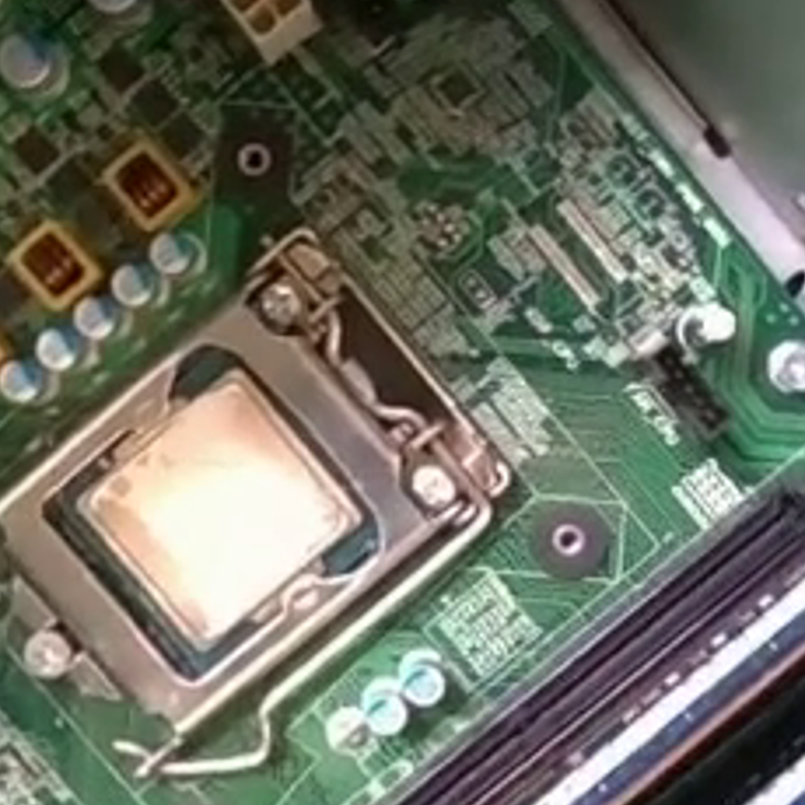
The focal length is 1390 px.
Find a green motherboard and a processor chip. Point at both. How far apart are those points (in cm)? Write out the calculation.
Green motherboard: at (292, 355), depth ≈ 20.7 cm
Processor chip: at (222, 505), depth ≈ 20.8 cm
Offset across the image ≈ 2.5 cm
Depth offset = 20.8 - 20.7 = 0.1 cm
Straight-line distance = √(offset across the image² + depth offset²) = √(2.5² + 0.1²) = 2.5 cm
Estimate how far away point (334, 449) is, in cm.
20.8
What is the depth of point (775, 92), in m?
0.185
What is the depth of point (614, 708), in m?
0.209
